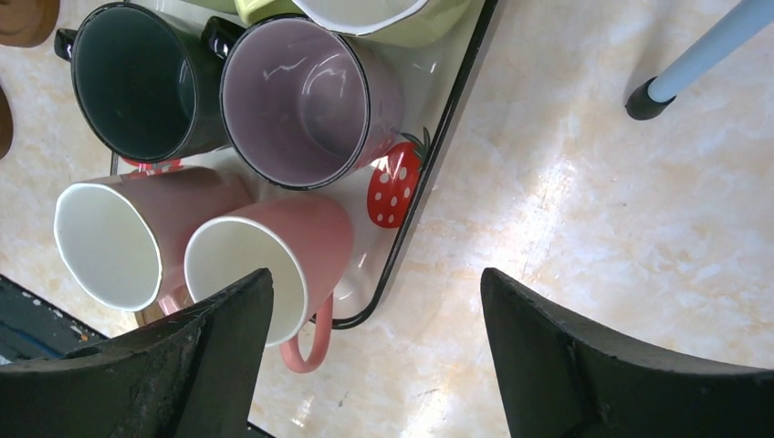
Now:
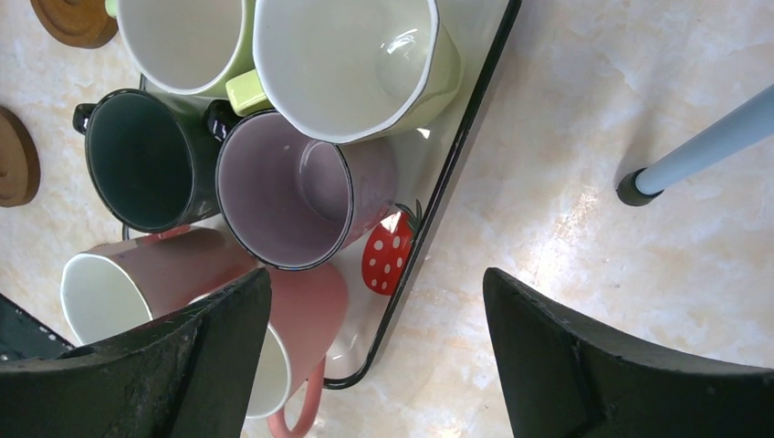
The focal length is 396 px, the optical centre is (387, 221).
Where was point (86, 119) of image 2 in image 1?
[69, 44]
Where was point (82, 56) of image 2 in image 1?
out of view
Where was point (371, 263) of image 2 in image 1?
[377, 197]
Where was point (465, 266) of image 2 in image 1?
[473, 195]
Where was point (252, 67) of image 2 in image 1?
out of view
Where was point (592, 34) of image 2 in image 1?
out of view
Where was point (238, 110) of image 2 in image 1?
[245, 14]
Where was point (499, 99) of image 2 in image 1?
[508, 18]
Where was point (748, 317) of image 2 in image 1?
[749, 226]
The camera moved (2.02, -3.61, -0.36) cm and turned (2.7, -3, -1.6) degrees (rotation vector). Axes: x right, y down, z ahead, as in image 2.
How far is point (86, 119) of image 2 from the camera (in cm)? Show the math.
Match in image 1: (69, 44)
Lens distortion: small
Corrected for the turn = (69, 44) rotated by (-2.7, 3, 1.6) degrees = (112, 64)
Parallax in y = 64 − 119 = -55 px
Pixels from centre = 64 − 221 = -157 px
Depth = (focal length × move down − pixels from centre × move ahead) / parallax = (396 × (-3.61) − (-157) × (-0.36)) / (-55) = (-1429.56 − 56.52) / (-55) = -1486.08 / (-55) = 27.0 cm
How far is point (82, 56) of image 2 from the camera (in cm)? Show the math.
Match in image 1: out of view, so can't triangulate
Depth ≈ 36.0 cm
